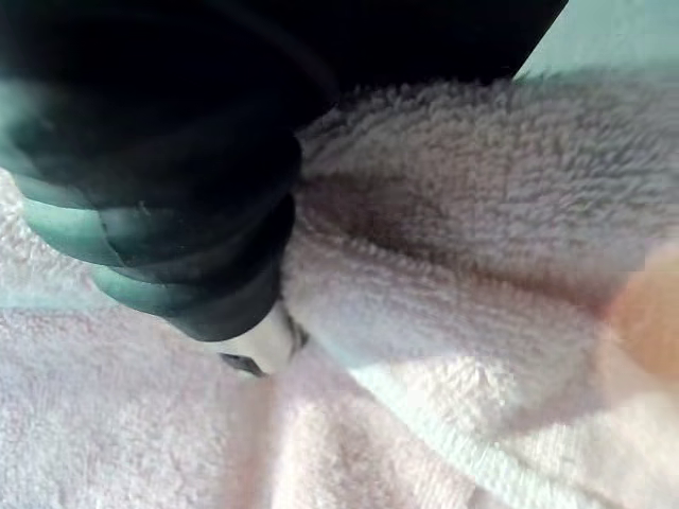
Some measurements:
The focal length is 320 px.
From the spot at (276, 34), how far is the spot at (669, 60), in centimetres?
11.3 cm
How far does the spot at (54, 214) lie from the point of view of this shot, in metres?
0.064 m
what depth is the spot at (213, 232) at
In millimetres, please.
64 mm
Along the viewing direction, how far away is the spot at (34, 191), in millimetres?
61 mm
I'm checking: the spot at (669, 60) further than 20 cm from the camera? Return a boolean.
false
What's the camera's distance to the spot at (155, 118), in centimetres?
5.2 cm
